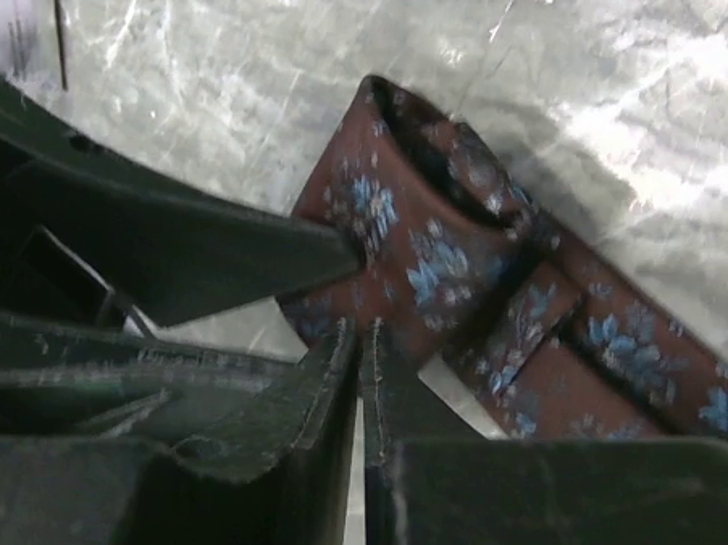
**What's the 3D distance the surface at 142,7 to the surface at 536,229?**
223 mm

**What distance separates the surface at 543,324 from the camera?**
167 mm

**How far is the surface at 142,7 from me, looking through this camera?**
293 mm

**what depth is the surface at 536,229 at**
173 mm

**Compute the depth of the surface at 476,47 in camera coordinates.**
181 mm

